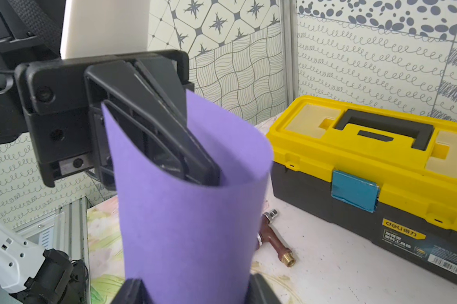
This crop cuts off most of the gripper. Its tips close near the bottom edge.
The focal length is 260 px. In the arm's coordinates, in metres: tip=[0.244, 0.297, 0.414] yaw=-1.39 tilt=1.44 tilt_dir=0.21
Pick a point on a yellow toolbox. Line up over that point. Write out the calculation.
Yellow toolbox: at (408, 161)
Going straight down, the gripper lands: below the picture
Offset right in the picture ≈ 0.280 m
Offset up in the picture ≈ 0.255 m
Picture right, in the arm's axes = (cos(yaw), sin(yaw)) = (cos(-1.39), sin(-1.39)) = (0.180, -0.984)
Picture up, in the arm's axes = (-sin(yaw), cos(yaw)) = (0.984, 0.180)
Move = offset right × picture right + offset up × picture up = 0.280 × (0.180, -0.984) + 0.255 × (0.984, 0.180) = (0.301, -0.230) m
New position = tip + move = (0.244, 0.297) + (0.301, -0.230) = (0.545, 0.067) m
Length of the move = √(0.301² + (-0.230)²) = 0.379 m
Already lined up (within 0.02 m)? 0.379 ≥ 0.02, so no
